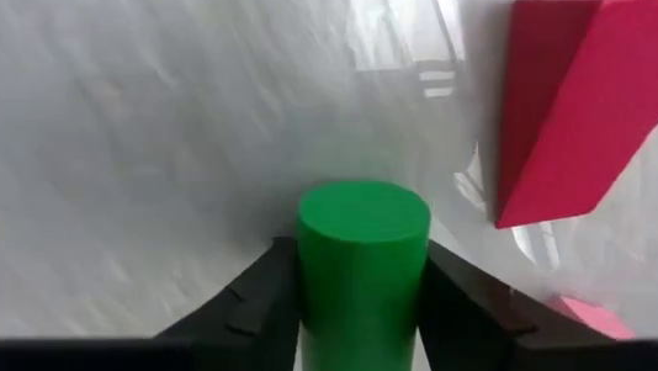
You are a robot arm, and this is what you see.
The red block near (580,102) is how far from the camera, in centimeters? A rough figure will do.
I'd say 8 cm.

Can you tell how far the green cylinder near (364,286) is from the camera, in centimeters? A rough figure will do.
Maybe 8 cm.

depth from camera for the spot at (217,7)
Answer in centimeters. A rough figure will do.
Estimated at 8 cm.

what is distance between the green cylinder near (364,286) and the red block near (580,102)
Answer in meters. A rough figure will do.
Looks like 0.06 m.

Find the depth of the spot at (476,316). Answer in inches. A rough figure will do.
Roughly 3 in.

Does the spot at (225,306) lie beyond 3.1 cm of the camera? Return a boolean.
true

